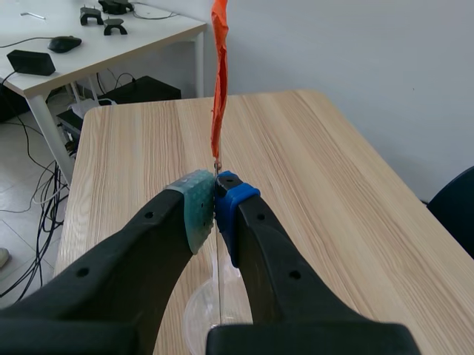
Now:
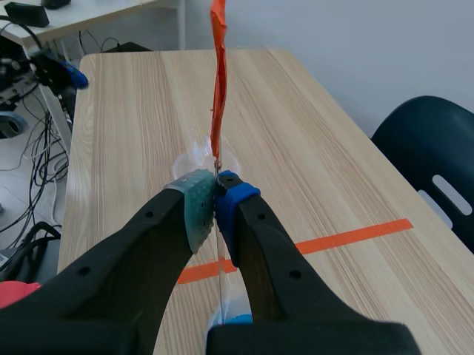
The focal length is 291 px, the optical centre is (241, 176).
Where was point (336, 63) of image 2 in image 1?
[375, 101]
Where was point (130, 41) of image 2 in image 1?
[146, 75]
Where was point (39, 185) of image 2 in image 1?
[48, 231]
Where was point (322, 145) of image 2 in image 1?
[377, 230]
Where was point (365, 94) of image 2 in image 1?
[409, 136]
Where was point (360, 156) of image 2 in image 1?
[429, 247]
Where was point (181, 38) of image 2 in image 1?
[198, 74]
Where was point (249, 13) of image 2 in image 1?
[273, 47]
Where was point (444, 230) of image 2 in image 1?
out of view
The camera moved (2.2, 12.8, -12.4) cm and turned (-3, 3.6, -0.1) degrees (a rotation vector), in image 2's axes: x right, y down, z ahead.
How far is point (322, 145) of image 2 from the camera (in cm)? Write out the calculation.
Match in image 1: (377, 230)
Lens distortion: small
Without the rotation = (377, 230) rotated by (3, -3.6, 0.1) degrees = (354, 213)
Shift in y = 213 - 145 = 68 px
Pixels from centre = 213 - 176 = 37 px
Depth = (focal length * move down - pixels from centre * move ahead) / shift = (291 * 12.8 - 37 * (-12.4)) / 68 = (3724.8 - (-458.8)) / 68 = 4183.6 / 68 = 61.5 cm
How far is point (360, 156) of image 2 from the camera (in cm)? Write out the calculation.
Match in image 1: (429, 247)
Lens distortion: small
Without the rotation = (429, 247) rotated by (3, -3.6, 0.1) degrees = (402, 229)
Shift in y = 229 - 156 = 73 px
Pixels from centre = 229 - 176 = 53 px
Depth = (focal length * move down - pixels from centre * move ahead) / shift = (291 * 12.8 - 53 * (-12.4)) / 73 = (3724.8 - (-657.2)) / 73 = 4382 / 73 = 60.0 cm
